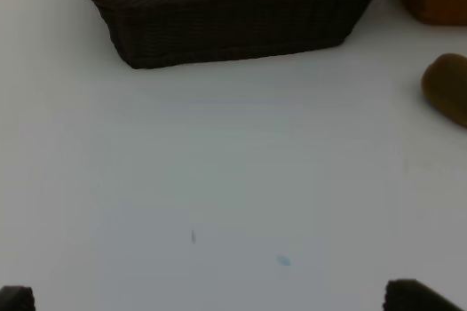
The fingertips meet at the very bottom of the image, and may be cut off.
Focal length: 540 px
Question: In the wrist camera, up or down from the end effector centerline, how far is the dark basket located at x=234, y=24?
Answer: Should be 0.2 cm up.

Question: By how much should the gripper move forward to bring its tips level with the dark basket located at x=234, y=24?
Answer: 41.9 cm in the pointing direction.

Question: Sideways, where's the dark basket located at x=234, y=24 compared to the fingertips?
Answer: About 3.8 cm to the right.

